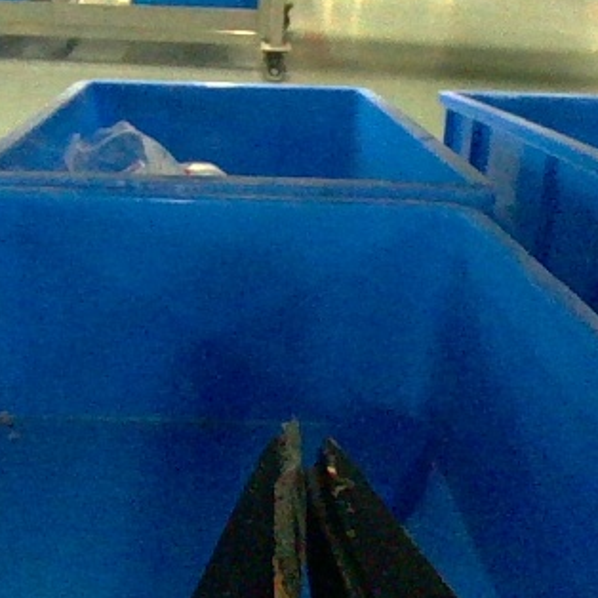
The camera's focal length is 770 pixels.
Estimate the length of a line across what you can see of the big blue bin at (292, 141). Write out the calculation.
Real span ≈ 33.9 cm
Opposite edges: (15, 131), (444, 148)
Span in pixels = √((444 - 15)² + (148 - 131)²) = 429 px
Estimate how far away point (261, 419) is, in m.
0.51
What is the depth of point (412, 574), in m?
0.07
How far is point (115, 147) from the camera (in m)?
0.70
